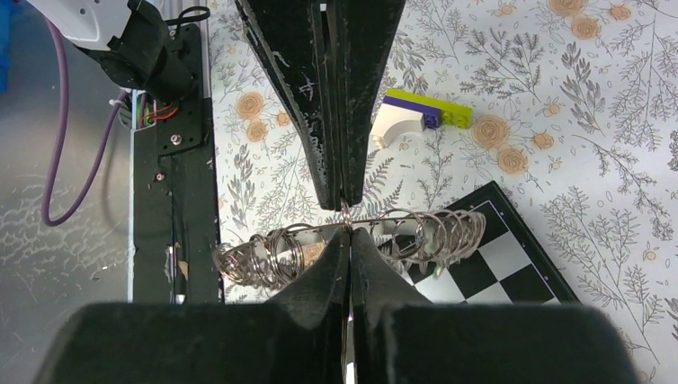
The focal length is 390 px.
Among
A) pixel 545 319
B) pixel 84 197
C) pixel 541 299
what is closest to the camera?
pixel 545 319

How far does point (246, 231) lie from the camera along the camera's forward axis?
47.2cm

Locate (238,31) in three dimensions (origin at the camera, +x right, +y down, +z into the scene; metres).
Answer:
(-0.143, -0.231, 0.559)

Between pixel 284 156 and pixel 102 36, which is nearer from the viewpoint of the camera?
pixel 102 36

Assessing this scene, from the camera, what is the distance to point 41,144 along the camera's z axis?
607 millimetres

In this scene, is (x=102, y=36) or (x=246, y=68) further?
(x=246, y=68)

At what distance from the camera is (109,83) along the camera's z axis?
60.1 cm

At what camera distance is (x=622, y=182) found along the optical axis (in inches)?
14.62

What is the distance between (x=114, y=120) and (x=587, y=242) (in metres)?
0.628

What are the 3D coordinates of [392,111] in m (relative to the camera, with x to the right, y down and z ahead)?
(0.059, -0.088, 0.424)

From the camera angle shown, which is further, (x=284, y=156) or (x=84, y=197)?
(x=84, y=197)

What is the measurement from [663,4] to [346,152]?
19.13 inches

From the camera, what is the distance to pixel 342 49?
0.103 meters

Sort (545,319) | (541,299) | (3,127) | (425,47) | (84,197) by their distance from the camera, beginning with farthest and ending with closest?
(3,127) → (84,197) → (425,47) → (541,299) → (545,319)

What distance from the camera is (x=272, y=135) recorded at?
1.631 ft

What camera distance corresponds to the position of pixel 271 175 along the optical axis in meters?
0.483

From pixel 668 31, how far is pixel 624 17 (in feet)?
0.148

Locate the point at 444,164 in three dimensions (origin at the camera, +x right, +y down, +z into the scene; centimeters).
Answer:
(11.7, -3.1, 42.6)

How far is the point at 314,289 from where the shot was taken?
0.286 ft

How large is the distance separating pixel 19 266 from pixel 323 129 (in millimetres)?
632

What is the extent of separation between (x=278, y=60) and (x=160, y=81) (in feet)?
1.502

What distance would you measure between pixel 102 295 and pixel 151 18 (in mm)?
345

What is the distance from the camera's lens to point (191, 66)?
0.554 metres
